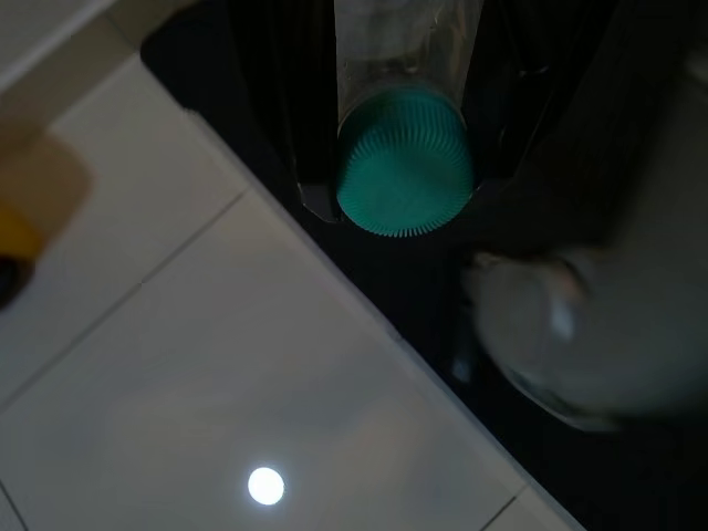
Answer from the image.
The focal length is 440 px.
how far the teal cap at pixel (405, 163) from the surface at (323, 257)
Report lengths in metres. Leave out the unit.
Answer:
0.528
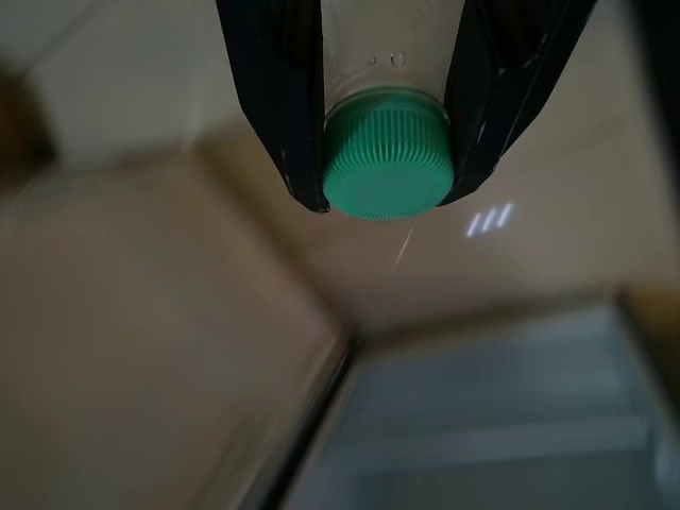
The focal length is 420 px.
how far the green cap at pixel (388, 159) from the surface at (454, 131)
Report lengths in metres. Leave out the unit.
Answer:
0.015
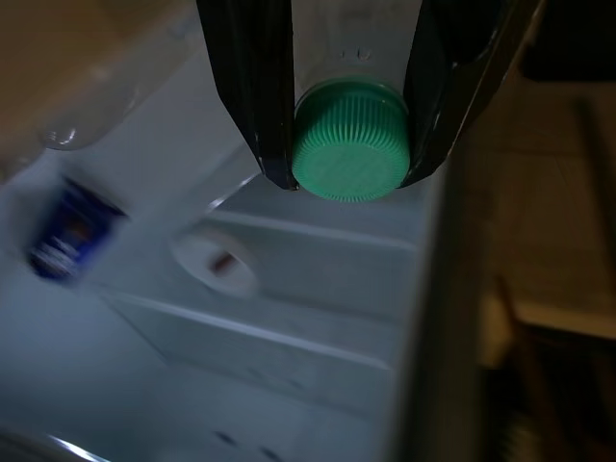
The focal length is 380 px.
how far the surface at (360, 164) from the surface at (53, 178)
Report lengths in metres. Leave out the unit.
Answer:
0.420
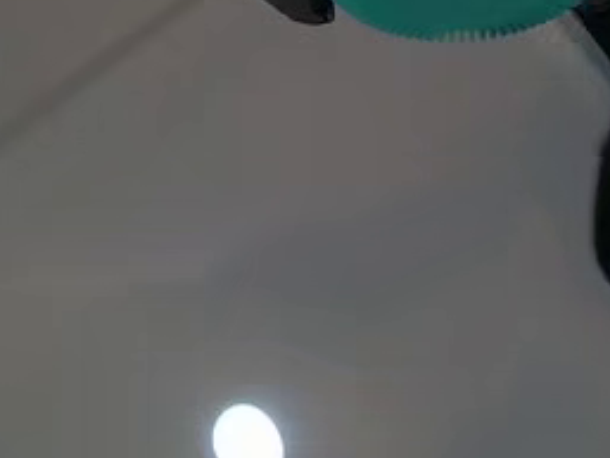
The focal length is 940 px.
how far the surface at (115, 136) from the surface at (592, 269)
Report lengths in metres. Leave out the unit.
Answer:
0.314
